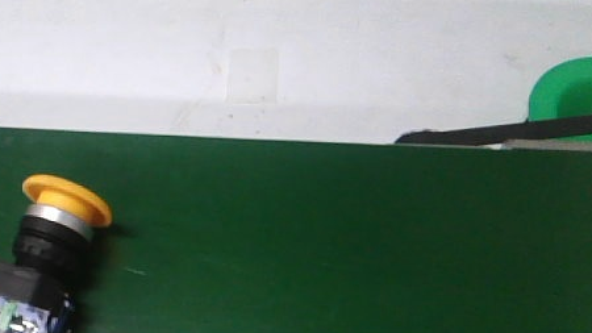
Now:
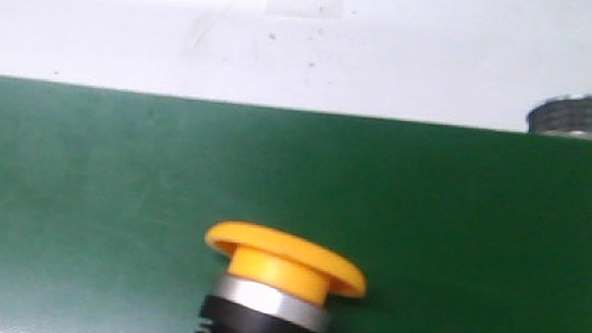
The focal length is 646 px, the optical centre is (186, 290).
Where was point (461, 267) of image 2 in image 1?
[338, 222]
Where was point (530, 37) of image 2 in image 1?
[402, 107]
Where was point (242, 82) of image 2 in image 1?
hidden
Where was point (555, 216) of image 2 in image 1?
[393, 190]
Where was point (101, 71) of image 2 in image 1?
hidden
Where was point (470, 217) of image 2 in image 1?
[342, 194]
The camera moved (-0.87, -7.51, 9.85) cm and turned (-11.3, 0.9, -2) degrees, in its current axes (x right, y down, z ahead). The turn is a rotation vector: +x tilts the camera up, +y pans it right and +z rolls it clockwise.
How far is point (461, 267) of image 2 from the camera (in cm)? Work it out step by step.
Match in image 1: (338, 222)
Lens distortion: small
Corrected for the turn = (338, 222) rotated by (11.3, -0.9, 2) degrees = (338, 95)
Shift in y = 95 - 267 = -172 px
Pixels from centre = 95 - 290 = -195 px
Depth = (focal length * move down - pixels from centre * move ahead) / shift = (646 * (-7.51) - (-195) * 9.85) / (-172) = (-4851.46 - (-1920.75)) / (-172) = -2930.71 / (-172) = 17.0 cm
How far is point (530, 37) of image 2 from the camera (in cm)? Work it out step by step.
Match in image 1: (402, 107)
Lens distortion: small
Corrected for the turn = (402, 107) rotated by (11.3, -0.9, 2) degrees = (416, -31)
Shift in x = 416 - 530 = -114 px
Pixels from centre = 416 - 186 = 230 px
Depth = (focal length * move right - pixels from centre * move ahead) / shift = (646 * (-0.87) - 230 * 9.85) / (-114) = (-562.02 - 2265.5) / (-114) = -2827.52 / (-114) = 24.8 cm
